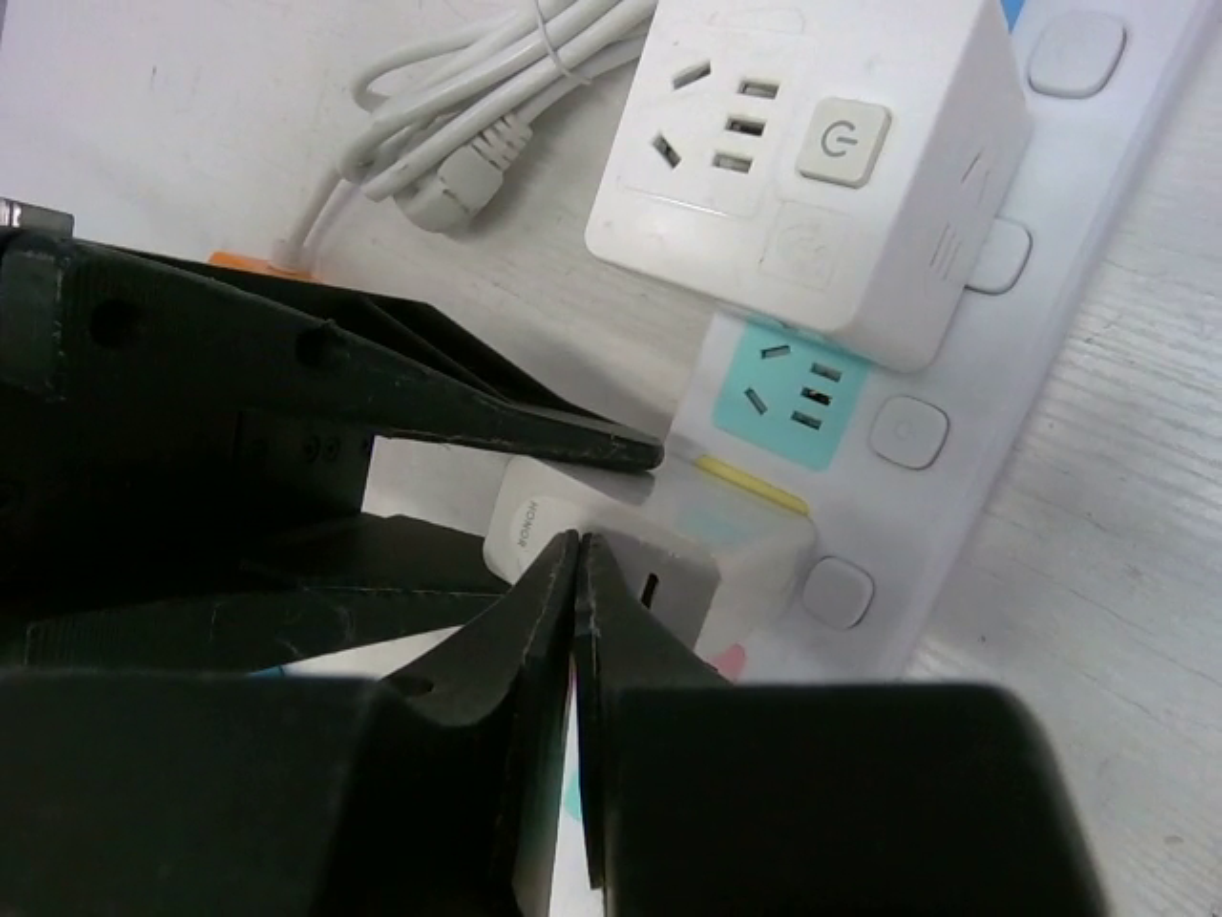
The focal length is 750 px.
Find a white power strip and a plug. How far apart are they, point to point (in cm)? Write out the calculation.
White power strip: pixel (902, 467), depth ≈ 17.3 cm
Plug: pixel (711, 554), depth ≈ 14.3 cm
Gap across the image ≈ 5.1 cm
Depth gap = 17.3 - 14.3 = 3.0 cm
Total distance = sqrt(gap across the image^2 + depth gap^2) = sqrt(5.1^2 + 3.0^2) = 5.9 cm
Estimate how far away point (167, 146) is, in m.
0.396
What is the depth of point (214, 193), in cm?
37.3
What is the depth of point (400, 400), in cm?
14.4
